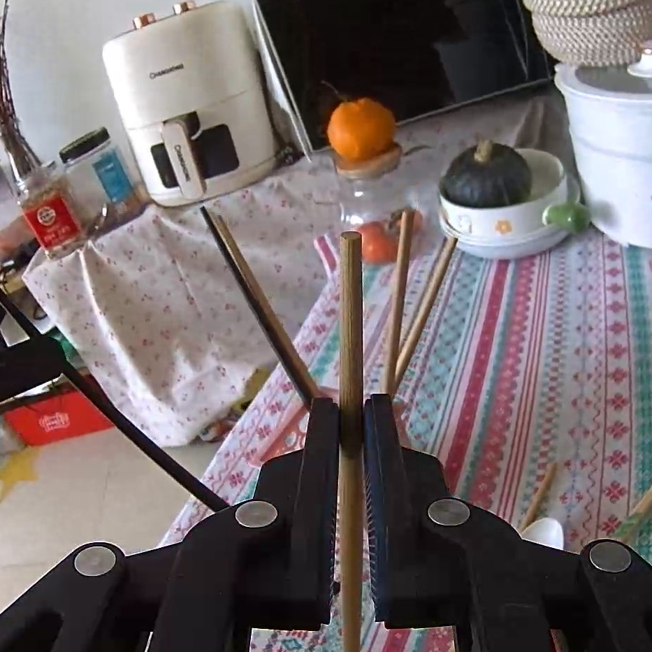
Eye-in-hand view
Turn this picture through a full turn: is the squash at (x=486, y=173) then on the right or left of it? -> Right.
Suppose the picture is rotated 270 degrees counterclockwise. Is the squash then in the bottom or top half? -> Bottom.
